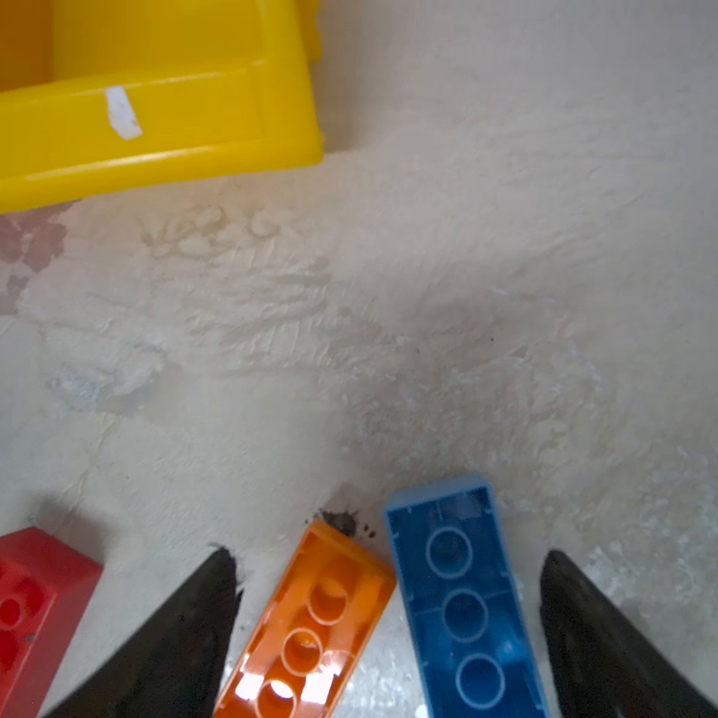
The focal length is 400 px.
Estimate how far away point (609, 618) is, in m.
0.073
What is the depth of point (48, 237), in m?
0.164
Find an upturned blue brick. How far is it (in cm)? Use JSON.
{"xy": [466, 603], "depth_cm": 12.1}
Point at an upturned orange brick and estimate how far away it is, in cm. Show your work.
Pixel: (312, 621)
Opposite edges: (262, 616), (357, 665)
Span in pixels = √((357 - 262)² + (665 - 616)²) = 107 px
True span ≈ 3.4 cm
Distance from the camera = focal length × true span / span in pixels = 400 × 3.4 / 107 = 12.7 cm
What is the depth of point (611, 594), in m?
0.134
